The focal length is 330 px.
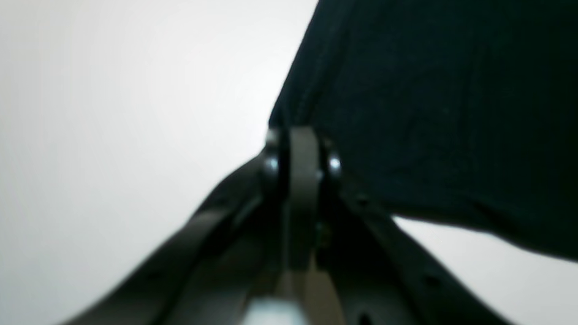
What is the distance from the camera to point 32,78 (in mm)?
142

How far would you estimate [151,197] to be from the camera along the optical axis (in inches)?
4.69

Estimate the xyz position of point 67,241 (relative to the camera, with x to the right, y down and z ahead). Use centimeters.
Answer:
(-7.6, 2.7, 11.4)

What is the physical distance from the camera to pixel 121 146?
12.8 cm

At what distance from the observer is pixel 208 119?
131 millimetres

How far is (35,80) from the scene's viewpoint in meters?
0.142

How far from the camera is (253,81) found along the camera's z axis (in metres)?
0.139

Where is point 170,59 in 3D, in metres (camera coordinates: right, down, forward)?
(-0.050, -0.044, 0.143)

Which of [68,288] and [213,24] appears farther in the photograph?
[213,24]

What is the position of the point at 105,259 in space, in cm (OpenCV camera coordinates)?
(-6.1, 3.3, 11.1)

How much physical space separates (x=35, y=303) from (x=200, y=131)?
0.258 ft

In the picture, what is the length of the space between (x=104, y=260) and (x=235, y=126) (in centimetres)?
6.5

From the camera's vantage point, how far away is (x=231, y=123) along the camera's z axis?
0.131 meters

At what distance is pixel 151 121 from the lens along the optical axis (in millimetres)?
131

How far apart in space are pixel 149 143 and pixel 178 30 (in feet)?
0.183

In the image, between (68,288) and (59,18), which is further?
(59,18)

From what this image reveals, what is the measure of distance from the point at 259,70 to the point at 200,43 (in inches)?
1.17

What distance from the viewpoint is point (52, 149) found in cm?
12.8

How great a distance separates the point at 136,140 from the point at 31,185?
0.041m
